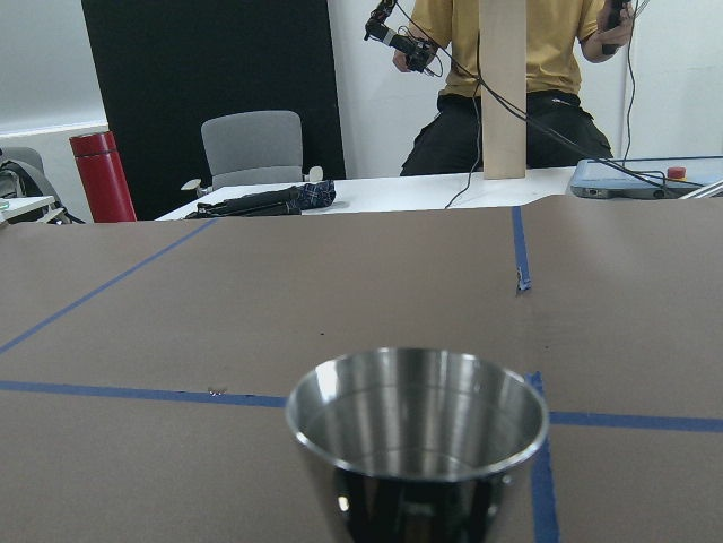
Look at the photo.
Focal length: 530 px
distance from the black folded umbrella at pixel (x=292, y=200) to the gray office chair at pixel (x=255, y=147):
1384 millimeters
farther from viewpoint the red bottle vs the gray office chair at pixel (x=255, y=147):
the gray office chair
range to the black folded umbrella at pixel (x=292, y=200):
1050 millimeters
